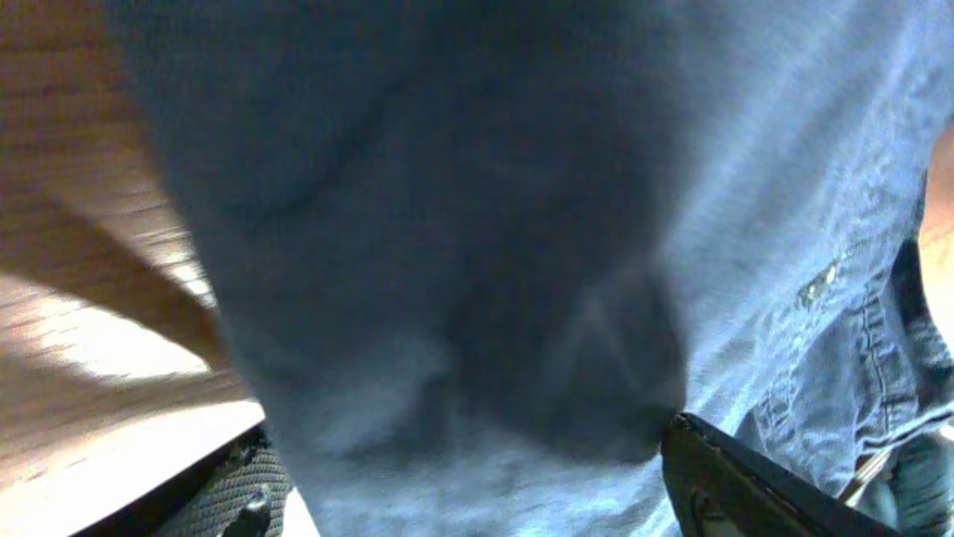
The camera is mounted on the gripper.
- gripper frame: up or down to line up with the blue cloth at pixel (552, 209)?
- up
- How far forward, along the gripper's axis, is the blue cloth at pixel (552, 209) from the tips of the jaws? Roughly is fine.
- about 3 centimeters
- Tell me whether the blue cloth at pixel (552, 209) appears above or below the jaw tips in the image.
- above
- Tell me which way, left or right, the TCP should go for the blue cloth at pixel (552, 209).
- right
